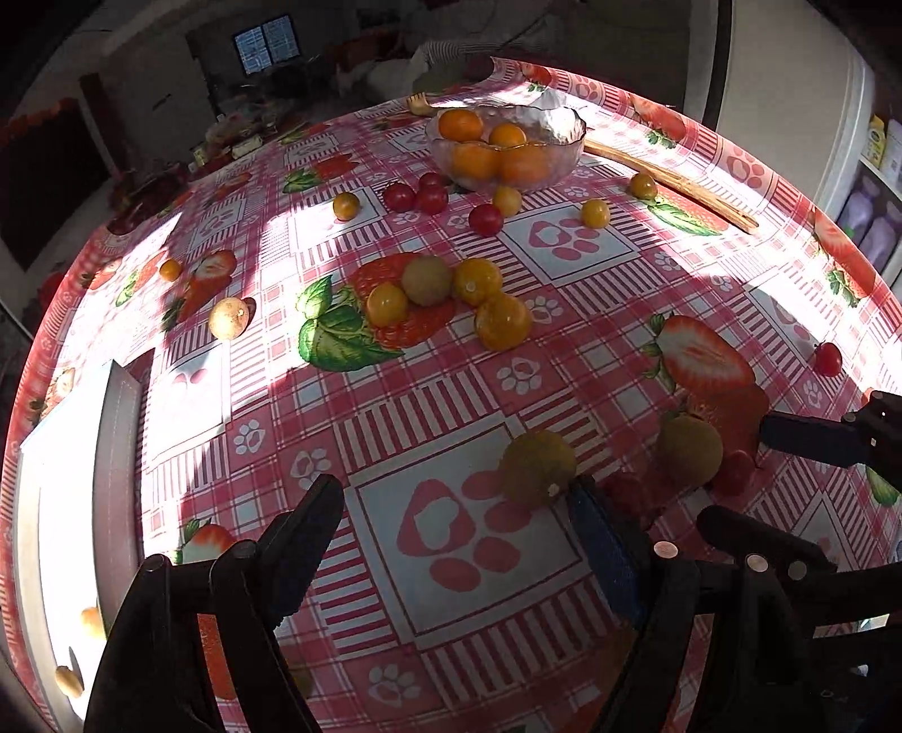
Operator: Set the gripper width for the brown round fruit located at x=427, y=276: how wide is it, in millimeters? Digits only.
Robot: 24
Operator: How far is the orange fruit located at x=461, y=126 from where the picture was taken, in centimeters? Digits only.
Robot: 21.4
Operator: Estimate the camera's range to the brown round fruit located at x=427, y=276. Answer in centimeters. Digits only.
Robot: 15.7
